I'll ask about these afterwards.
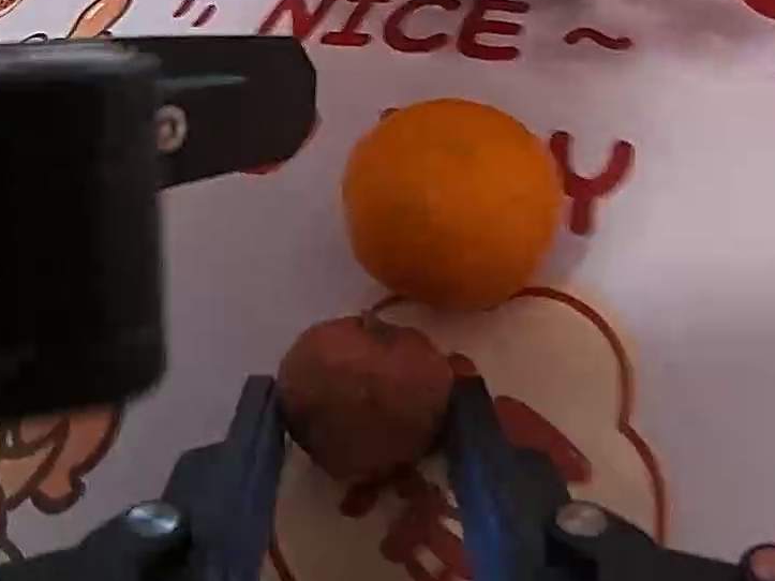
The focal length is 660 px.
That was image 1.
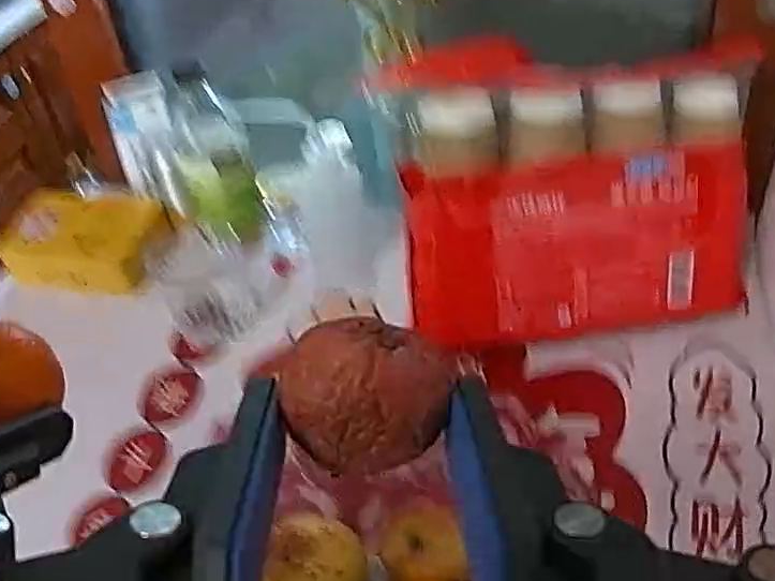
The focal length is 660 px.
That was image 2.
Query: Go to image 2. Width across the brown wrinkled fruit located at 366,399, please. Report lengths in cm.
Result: About 3 cm.
